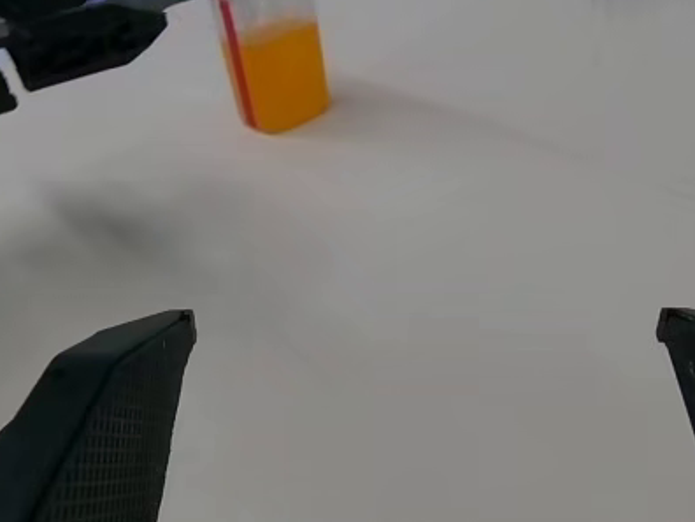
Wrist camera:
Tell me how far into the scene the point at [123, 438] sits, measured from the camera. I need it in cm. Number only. 7.4
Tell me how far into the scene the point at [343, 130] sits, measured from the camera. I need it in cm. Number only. 44.0
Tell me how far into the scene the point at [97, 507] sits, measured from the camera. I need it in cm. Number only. 6.7
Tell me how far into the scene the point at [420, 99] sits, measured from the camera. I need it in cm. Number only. 46.1
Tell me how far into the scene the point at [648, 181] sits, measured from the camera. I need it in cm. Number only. 33.8
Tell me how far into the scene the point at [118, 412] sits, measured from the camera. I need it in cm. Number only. 7.4
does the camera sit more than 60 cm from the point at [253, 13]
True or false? False
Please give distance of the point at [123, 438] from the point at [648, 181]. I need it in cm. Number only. 32.0
